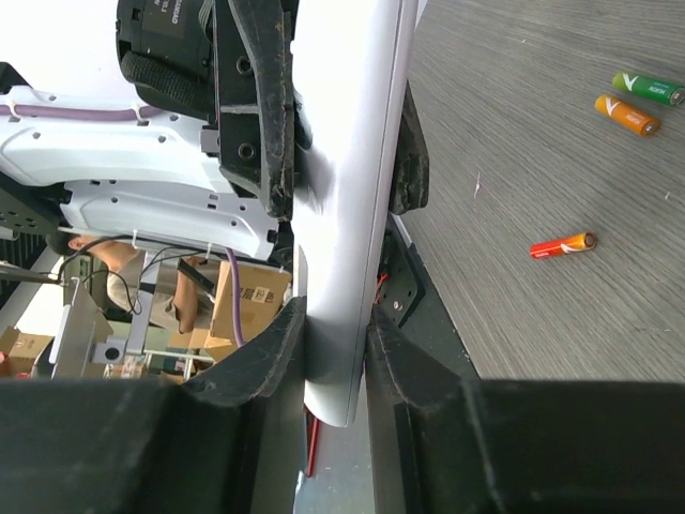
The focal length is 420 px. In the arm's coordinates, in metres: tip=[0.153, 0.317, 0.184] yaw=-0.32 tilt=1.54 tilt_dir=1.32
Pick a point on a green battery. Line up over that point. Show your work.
Green battery: at (657, 90)
Going straight down, the gripper lands at: (656, 375)
Gap right in the picture ≈ 0.071 m
Gap up in the picture ≈ 0.130 m
Picture right, in the arm's axes = (cos(yaw), sin(yaw)) = (cos(-0.32), sin(-0.32)) = (0.949, -0.315)
Picture up, in the arm's axes = (-sin(yaw), cos(yaw)) = (0.315, 0.949)
Move = gap right × picture right + gap up × picture up = 0.071 × (0.949, -0.315) + 0.130 × (0.315, 0.949) = (0.108, 0.101) m
New position = tip + move = (0.153, 0.317) + (0.108, 0.101) = (0.261, 0.418) m
Distance to move = √(0.108² + 0.101²) = 0.148 m
Lined up before the move (within 0.02 m)? 0.148 ≥ 0.02, so no
